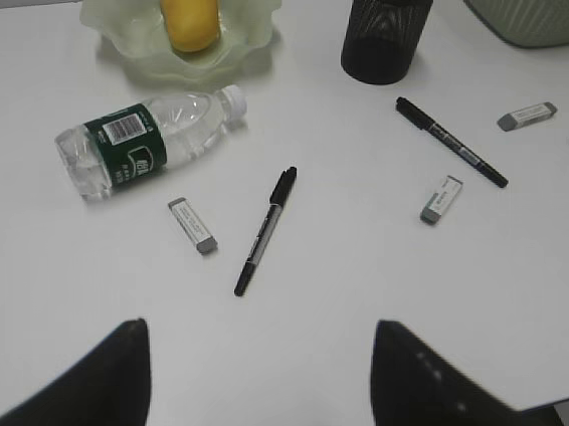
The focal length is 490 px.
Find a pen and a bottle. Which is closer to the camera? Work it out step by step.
Pen: at (405, 108), depth ≈ 51.1 cm
Bottle: at (122, 146), depth ≈ 41.2 cm
Compare the depths: 41.2 < 51.1
Closer to the camera: bottle
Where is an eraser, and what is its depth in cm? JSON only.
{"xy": [186, 216], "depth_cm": 42.1}
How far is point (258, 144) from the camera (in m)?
0.49
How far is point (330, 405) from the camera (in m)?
0.34
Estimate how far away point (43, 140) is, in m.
0.48
